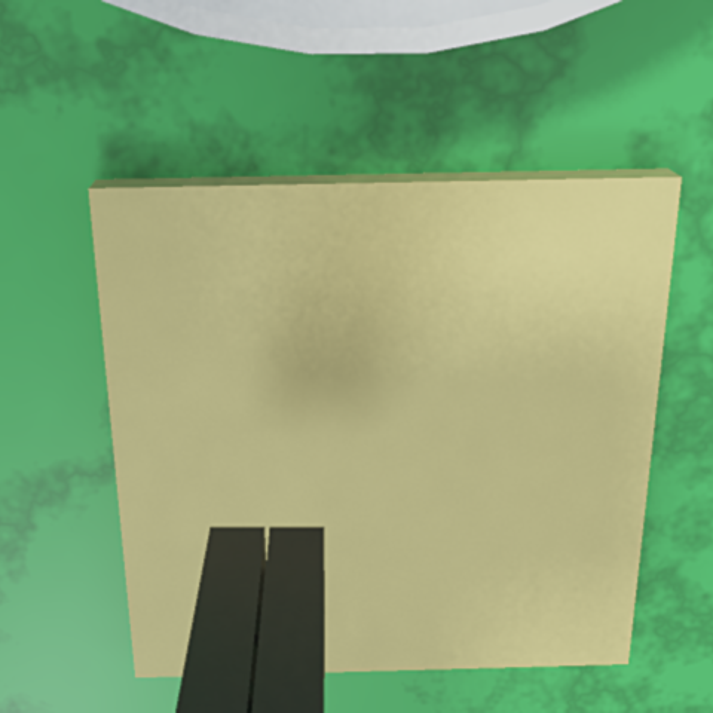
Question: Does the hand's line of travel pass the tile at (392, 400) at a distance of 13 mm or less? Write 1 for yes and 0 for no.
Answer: 0

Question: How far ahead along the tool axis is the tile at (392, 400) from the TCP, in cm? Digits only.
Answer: 2.6

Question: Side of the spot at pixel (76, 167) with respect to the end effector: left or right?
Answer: left

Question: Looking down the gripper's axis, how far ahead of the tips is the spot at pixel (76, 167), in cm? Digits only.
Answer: 3.2

